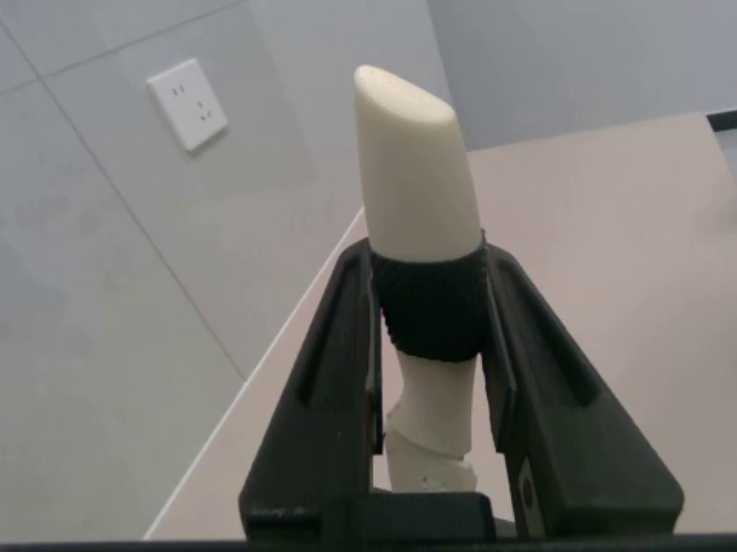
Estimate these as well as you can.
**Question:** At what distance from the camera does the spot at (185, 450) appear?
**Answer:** 553 millimeters

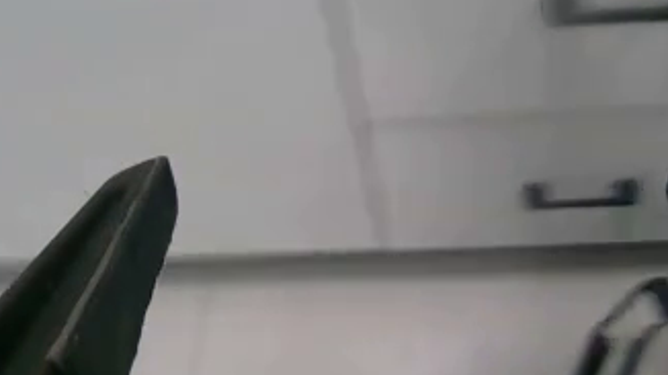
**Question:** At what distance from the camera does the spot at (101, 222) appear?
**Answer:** 111 millimeters

